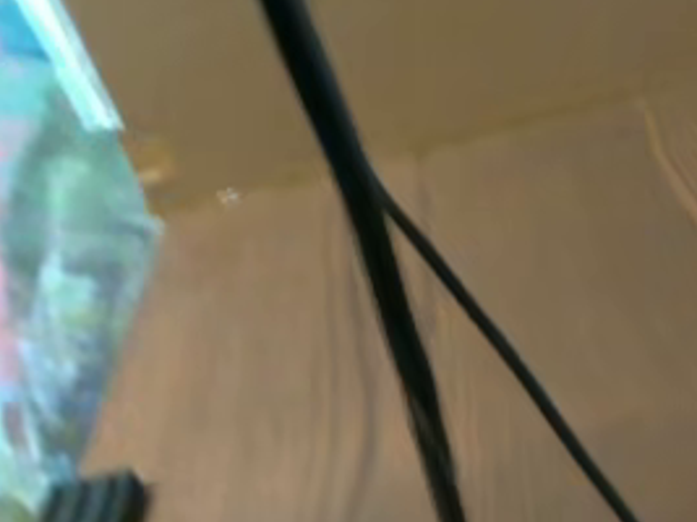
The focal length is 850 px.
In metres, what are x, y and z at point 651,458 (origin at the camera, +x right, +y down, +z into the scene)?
(0.160, 0.104, 0.467)

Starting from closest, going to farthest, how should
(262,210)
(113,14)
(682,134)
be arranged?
1. (682,134)
2. (113,14)
3. (262,210)

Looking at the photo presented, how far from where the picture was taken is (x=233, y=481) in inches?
21.44

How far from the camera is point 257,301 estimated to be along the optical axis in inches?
27.35

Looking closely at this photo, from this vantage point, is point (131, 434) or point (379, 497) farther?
point (131, 434)

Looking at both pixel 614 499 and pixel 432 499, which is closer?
pixel 614 499

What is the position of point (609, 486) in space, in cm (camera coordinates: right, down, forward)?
(13.6, 11.7, 46.0)

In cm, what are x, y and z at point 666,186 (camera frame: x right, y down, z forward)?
(23.8, -5.7, 64.6)

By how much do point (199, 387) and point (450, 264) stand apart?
209 millimetres

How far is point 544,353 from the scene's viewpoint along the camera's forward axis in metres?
0.549

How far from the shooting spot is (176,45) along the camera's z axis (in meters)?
0.758

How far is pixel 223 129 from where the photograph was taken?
2.645ft

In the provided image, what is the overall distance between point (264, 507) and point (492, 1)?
0.456 m

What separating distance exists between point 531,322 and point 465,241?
114 mm

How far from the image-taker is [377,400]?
56.3 centimetres

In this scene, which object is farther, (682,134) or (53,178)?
(53,178)

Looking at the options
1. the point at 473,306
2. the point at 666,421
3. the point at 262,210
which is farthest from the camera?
the point at 262,210

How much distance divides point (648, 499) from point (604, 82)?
1.406 ft

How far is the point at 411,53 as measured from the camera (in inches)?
29.55

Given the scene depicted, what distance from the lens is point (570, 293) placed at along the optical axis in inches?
23.02

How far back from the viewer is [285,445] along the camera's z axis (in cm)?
55.6

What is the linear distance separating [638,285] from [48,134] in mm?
571

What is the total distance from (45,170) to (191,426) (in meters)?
0.386
